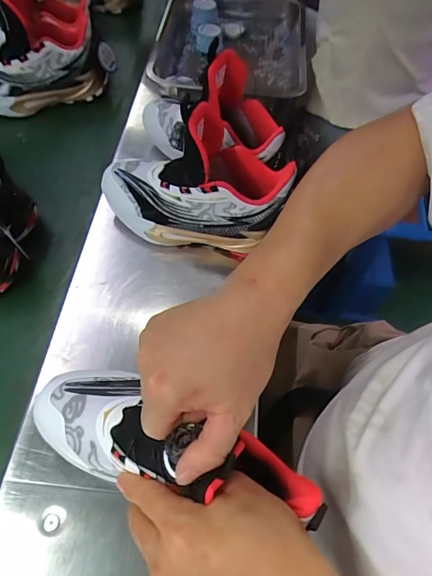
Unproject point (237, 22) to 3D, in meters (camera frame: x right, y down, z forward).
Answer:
(0.044, -0.532, 0.787)

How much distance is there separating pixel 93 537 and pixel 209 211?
1.124 feet

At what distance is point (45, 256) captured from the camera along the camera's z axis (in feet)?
1.751

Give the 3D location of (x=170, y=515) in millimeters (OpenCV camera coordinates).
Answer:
(-29, 145, 245)

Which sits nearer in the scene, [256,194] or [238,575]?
[238,575]

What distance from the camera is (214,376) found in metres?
0.238

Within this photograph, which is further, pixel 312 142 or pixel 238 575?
pixel 312 142

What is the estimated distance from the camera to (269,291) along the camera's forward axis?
0.261m

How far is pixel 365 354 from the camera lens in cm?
48.3

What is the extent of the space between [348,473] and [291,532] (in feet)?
0.296

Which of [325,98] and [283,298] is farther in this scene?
[325,98]

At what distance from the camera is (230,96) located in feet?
1.713

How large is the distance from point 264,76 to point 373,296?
644 millimetres

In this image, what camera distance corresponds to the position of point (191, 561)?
0.226 metres

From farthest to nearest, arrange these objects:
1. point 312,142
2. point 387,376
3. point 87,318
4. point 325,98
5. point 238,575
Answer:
point 312,142 > point 325,98 > point 87,318 > point 387,376 > point 238,575

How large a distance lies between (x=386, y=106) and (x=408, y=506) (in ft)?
2.035

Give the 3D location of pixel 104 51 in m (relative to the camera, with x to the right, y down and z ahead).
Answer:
(-0.194, -0.412, 0.686)

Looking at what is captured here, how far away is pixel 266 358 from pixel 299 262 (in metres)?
0.071

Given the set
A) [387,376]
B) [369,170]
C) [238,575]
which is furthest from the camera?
[387,376]

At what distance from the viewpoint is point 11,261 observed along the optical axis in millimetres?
478

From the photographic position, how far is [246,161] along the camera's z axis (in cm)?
46.2

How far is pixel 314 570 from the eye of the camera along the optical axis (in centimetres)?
23.1

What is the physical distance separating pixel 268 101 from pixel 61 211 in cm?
37.9
